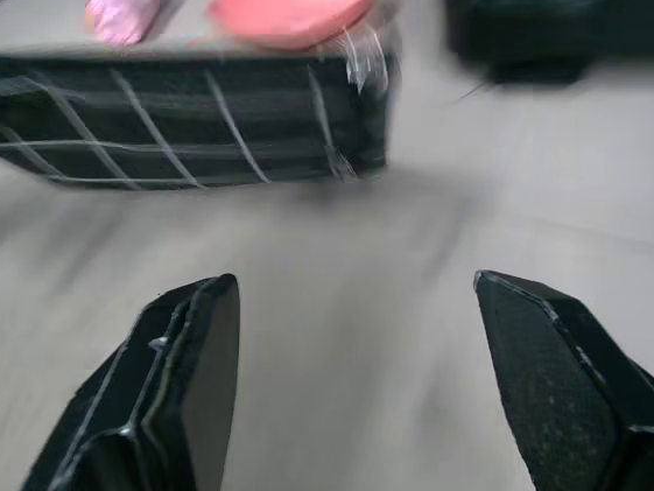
Of the point at [43, 158] and the point at [384, 393], the one with the larger depth is the point at [43, 158].
From the viewpoint of this photo, the point at [223, 77] is 6.8 in away.
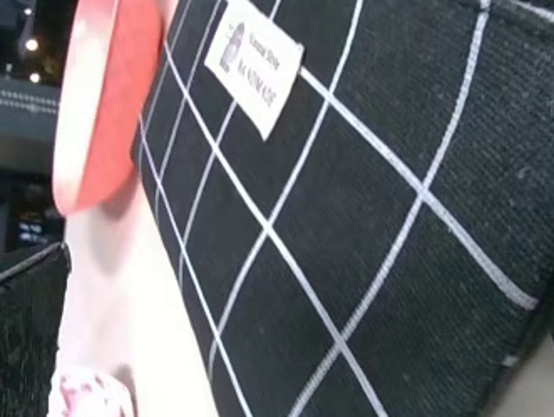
Of the point at [456, 0] and the point at [248, 314], the one with the larger depth is the point at [248, 314].
From the viewpoint of this photo, the point at [149, 275] is 12.5 in away.
